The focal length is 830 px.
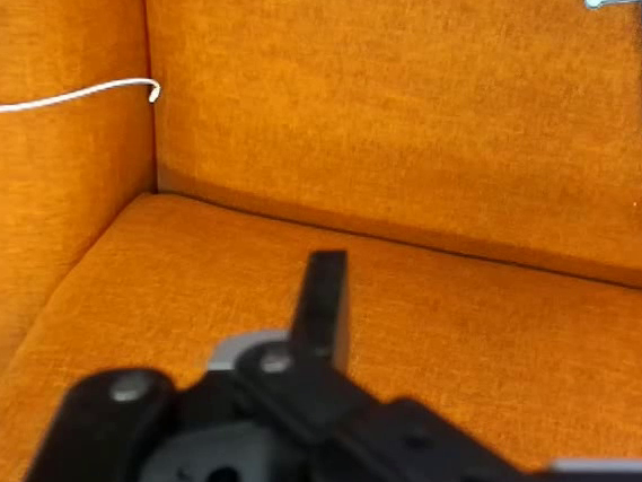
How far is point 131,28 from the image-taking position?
2.905 ft

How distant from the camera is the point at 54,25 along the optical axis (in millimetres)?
797

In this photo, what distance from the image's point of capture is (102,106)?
883 millimetres

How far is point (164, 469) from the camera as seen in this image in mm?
108

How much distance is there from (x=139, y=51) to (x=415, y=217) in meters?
0.348

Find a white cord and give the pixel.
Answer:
[29, 105]

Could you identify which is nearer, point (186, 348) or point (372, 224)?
point (186, 348)

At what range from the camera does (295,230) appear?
37.17 inches

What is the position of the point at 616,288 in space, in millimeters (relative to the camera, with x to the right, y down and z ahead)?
(315, 51, 857)

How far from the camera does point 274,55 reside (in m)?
0.859

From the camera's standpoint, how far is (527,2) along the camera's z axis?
0.736 m

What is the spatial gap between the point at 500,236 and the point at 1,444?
518 mm

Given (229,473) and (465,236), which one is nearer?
(229,473)

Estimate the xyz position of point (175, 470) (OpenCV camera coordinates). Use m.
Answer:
(-0.018, 0.030, 0.113)

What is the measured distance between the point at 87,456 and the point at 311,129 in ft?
2.631

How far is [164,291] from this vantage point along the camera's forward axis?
0.868 meters

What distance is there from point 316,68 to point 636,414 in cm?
45.9

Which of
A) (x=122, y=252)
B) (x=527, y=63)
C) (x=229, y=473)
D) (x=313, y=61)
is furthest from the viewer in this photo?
(x=122, y=252)
